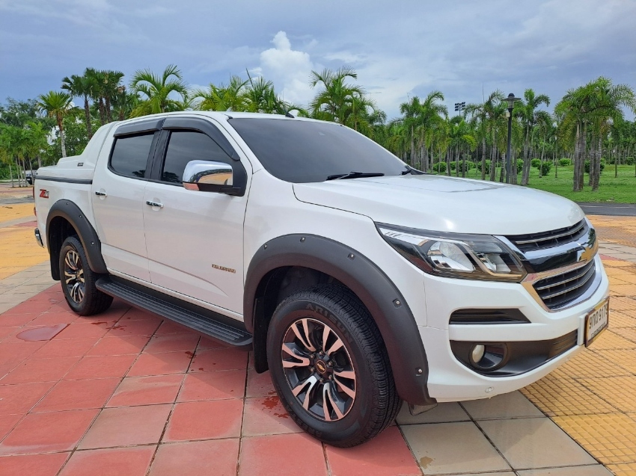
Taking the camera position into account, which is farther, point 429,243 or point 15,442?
point 15,442

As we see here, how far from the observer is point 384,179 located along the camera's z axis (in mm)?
2932

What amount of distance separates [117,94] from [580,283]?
43.7 meters

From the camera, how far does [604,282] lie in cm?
265

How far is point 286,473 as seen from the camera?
7.41 feet

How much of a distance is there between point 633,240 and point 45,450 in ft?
32.8

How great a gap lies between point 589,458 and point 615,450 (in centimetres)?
18

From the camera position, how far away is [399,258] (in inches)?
80.7

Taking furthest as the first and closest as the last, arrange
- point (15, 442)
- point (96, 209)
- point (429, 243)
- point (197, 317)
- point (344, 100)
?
1. point (344, 100)
2. point (96, 209)
3. point (197, 317)
4. point (15, 442)
5. point (429, 243)

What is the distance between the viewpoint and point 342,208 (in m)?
2.30

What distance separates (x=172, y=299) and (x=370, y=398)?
1852mm

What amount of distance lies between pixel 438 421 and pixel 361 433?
2.15ft

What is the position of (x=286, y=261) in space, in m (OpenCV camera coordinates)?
(-0.16, 0.12, 2.43)

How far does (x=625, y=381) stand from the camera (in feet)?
10.5

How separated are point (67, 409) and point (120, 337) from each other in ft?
4.15

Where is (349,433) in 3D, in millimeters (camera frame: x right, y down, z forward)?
(151, 956, 2316)

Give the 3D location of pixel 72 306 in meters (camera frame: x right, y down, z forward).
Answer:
(-2.48, 0.69, 4.79)

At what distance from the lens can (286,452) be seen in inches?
95.3

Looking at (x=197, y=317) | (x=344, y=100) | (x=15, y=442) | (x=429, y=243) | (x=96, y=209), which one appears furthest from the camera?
(x=344, y=100)

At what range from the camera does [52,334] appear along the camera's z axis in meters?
4.29

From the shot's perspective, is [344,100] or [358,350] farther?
[344,100]

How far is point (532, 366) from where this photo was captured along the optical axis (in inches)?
83.0
